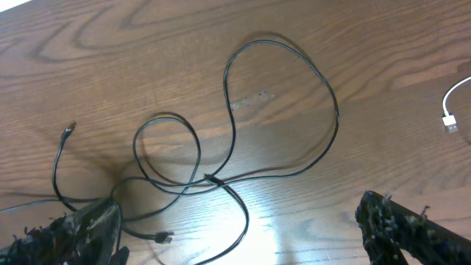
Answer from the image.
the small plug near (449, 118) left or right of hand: right
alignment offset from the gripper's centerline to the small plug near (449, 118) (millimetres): 342 right / 67 down
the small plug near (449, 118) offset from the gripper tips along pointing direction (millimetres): 283
